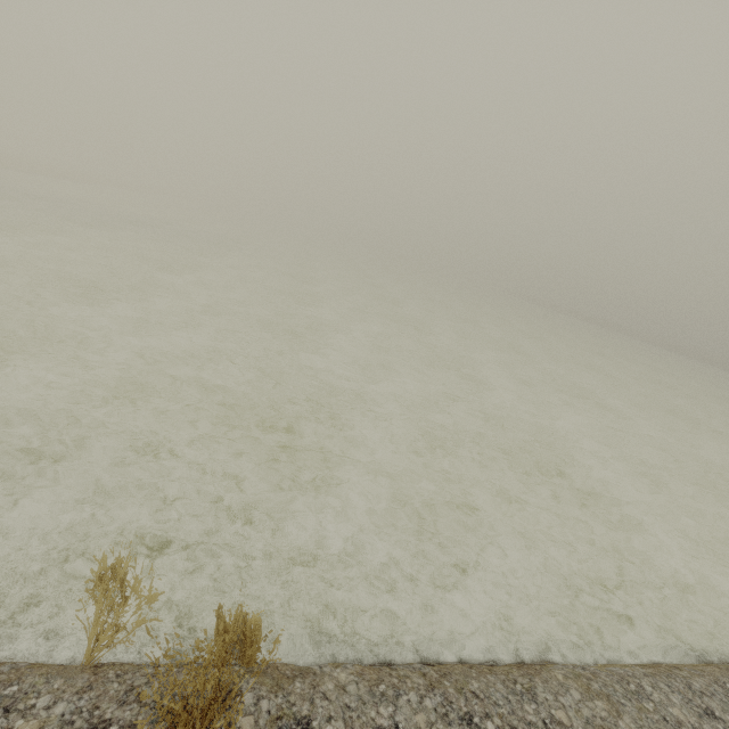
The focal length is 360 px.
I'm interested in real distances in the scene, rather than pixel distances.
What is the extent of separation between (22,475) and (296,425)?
3.80m

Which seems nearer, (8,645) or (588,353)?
(8,645)

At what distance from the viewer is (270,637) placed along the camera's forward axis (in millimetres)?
3264

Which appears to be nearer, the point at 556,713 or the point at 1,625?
the point at 556,713

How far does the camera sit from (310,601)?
12.5 ft

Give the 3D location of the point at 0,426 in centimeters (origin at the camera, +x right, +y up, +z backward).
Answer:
(-486, -83, -487)

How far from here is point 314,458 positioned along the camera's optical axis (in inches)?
241

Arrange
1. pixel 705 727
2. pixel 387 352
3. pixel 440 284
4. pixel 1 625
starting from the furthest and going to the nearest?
pixel 440 284
pixel 387 352
pixel 1 625
pixel 705 727

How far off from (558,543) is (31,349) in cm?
991

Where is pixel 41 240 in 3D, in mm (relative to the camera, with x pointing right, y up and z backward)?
(-11663, 4463, -13164)

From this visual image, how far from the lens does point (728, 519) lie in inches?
322

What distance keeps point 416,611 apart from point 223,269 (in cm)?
1701

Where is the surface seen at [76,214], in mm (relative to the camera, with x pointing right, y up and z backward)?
(-15189, 7911, -19250)

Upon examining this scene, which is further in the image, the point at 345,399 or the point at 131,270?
the point at 131,270

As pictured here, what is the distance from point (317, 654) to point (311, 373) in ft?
22.5

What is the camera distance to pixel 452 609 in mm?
4184

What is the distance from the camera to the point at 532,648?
3.79 meters

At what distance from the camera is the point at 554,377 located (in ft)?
54.7

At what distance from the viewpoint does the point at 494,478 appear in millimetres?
7078

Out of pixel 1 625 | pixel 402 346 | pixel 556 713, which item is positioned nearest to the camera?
pixel 556 713

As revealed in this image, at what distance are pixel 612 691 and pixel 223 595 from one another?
3356mm

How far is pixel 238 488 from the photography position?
5012 mm
